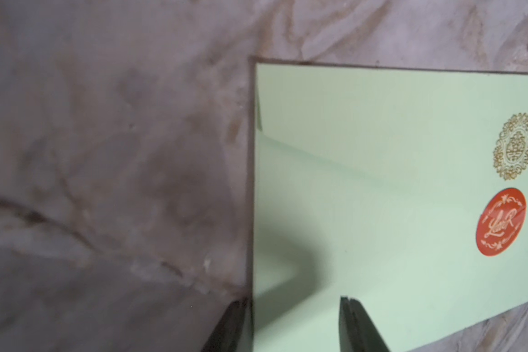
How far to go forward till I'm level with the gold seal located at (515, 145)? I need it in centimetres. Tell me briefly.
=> About 5.0 cm, forward only.
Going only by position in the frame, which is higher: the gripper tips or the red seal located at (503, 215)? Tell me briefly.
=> In the frame, the red seal located at (503, 215) appears higher than the gripper tips.
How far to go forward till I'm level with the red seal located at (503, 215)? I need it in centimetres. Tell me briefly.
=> About 4.4 cm, forward only.
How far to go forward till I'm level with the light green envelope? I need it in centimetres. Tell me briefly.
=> About 2.4 cm, forward only.
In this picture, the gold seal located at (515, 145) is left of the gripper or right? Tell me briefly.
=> Right for the gold seal located at (515, 145).
